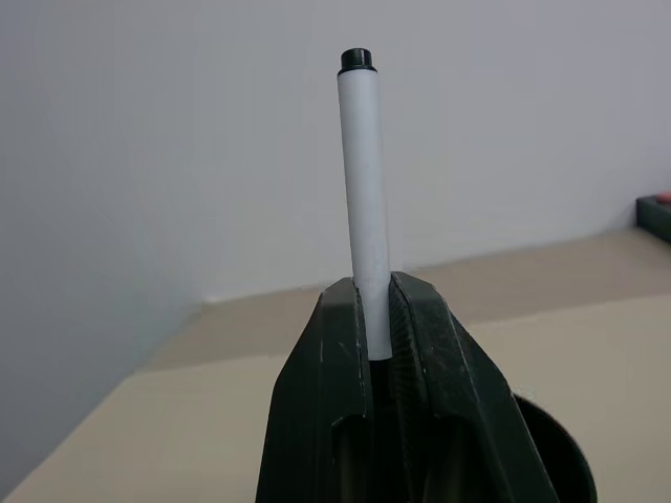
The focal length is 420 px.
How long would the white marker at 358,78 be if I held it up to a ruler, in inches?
2.7 in or so.
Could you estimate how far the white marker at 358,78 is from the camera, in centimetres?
The depth is 9.0 cm.
